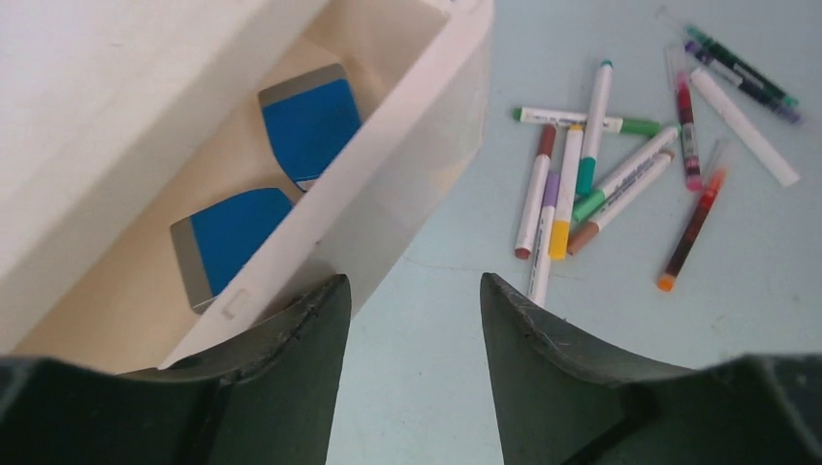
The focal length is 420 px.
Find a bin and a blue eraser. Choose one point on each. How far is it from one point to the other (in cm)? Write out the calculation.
Bin: at (95, 310), depth ≈ 17.8 cm
Blue eraser: at (312, 120), depth ≈ 18.7 cm
Offset across the image ≈ 12.4 cm
Depth offset = 18.7 − 17.8 = 0.9 cm
Straight-line distance = √(offset across the image² + depth offset²) = √(12.4² + 0.9²) = 12.4 cm
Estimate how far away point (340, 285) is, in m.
0.138
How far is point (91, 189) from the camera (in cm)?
12.1
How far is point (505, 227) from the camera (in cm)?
35.1
